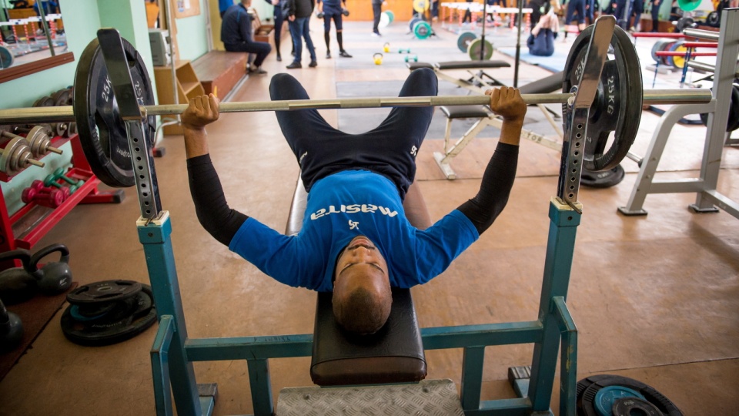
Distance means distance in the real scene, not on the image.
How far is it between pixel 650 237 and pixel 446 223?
1.68 metres

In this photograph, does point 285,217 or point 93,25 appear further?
point 93,25

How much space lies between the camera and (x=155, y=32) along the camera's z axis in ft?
13.4

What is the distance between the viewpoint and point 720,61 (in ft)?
8.32

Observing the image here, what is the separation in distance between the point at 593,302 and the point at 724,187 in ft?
5.70

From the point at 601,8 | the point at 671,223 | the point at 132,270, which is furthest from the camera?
the point at 601,8

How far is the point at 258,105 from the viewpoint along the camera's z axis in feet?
4.43

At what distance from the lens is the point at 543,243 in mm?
2590

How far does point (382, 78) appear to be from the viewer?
20.9ft

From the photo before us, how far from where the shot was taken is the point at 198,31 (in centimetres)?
668

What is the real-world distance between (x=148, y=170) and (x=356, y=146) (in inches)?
33.1

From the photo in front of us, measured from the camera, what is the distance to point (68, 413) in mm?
1613

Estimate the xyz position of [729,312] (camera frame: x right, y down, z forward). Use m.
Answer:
(1.43, 0.41, 2.06)

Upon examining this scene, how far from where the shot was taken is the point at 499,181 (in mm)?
1432

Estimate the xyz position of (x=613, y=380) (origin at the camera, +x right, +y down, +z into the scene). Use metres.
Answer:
(0.77, 0.54, 1.63)

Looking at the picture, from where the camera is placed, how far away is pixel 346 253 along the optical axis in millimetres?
1336

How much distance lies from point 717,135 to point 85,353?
311 centimetres

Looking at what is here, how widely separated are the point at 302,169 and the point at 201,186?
2.21ft

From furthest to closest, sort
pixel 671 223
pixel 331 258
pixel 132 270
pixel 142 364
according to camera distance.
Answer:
pixel 671 223 > pixel 132 270 > pixel 142 364 > pixel 331 258

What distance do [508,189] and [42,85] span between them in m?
2.63

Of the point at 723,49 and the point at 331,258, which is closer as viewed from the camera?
the point at 331,258

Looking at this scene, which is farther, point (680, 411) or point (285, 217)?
point (285, 217)

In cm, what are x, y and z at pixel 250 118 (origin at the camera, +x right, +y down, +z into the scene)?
(-114, -86, 499)
